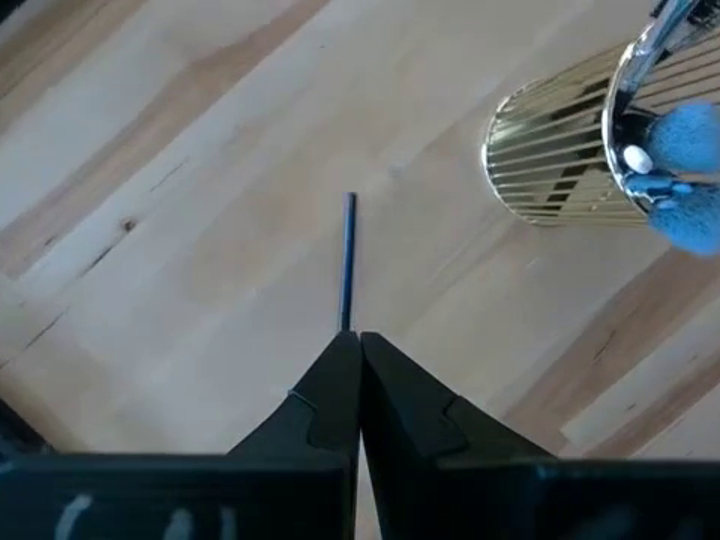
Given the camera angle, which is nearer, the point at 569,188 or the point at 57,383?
the point at 569,188

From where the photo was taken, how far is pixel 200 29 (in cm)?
23.9

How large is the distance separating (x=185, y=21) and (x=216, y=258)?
0.121 meters

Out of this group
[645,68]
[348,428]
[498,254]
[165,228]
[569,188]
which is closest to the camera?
[348,428]

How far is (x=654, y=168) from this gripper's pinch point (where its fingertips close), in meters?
0.115

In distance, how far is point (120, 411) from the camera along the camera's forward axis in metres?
0.257

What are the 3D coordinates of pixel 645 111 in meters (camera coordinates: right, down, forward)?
(0.093, -0.051, 0.165)

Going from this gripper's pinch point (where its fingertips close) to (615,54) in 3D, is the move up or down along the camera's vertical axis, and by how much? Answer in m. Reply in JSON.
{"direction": "up", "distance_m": 0.095}

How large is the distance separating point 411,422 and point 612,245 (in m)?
0.259

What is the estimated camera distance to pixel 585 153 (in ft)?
0.604

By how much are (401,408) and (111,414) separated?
241 mm

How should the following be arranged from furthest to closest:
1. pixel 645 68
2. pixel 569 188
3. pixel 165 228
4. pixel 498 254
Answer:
pixel 498 254 → pixel 165 228 → pixel 569 188 → pixel 645 68

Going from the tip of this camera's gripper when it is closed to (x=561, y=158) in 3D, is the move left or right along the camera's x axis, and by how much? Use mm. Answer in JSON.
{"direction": "right", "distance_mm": 79}

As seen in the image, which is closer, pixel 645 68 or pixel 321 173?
pixel 645 68

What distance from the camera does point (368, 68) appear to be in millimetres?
254

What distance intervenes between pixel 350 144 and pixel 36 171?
16.2 cm

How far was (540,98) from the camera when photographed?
22.4 cm

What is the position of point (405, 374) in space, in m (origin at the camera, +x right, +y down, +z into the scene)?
(0.008, 0.018, 0.084)

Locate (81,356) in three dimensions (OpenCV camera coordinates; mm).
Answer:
(-151, 47, 250)

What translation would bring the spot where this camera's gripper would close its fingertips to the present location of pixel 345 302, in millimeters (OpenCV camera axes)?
(-10, -2, 158)

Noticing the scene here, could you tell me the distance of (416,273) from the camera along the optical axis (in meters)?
0.272

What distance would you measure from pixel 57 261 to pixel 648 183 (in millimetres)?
263

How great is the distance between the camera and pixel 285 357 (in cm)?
26.7

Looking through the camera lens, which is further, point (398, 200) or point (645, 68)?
point (398, 200)

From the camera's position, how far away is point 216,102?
24.5 cm

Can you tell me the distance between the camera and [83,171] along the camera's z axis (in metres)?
0.239

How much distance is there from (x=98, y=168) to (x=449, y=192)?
7.29 inches
